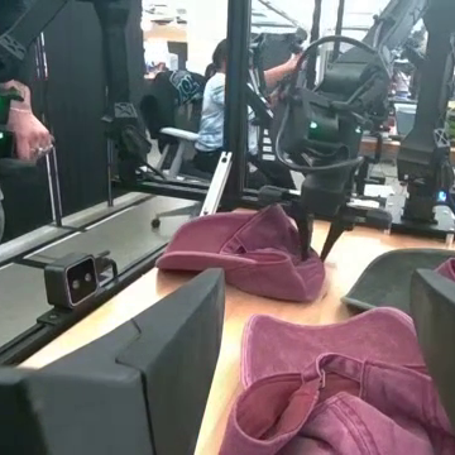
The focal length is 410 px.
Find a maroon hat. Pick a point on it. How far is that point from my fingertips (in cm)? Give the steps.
Where the fingertips would meet: at (315, 298), depth ≈ 10.9 cm
Maroon hat: at (244, 244), depth ≈ 58.5 cm
Forward = object depth - fingertip depth = 58.5 - 10.9 = 47.6 cm
Right of the fingertips ≈ -5.5 cm
Down from the fingertips ≈ 0.4 cm
Straight-line distance = √(forward² + right² + down²) = √(47.6² + (-5.5)² + 0.4²) = 47.9 cm
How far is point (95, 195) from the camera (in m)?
2.886
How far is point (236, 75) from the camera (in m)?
0.726
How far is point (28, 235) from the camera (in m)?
2.447
